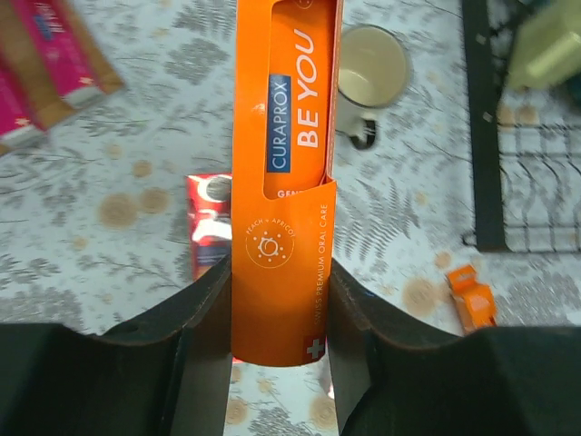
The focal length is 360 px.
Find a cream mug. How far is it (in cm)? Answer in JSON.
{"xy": [374, 63], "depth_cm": 38.3}
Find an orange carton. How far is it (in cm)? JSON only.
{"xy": [287, 44], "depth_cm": 11.6}
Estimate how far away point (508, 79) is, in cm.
41.9
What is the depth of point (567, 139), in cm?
47.0
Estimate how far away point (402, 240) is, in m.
0.436
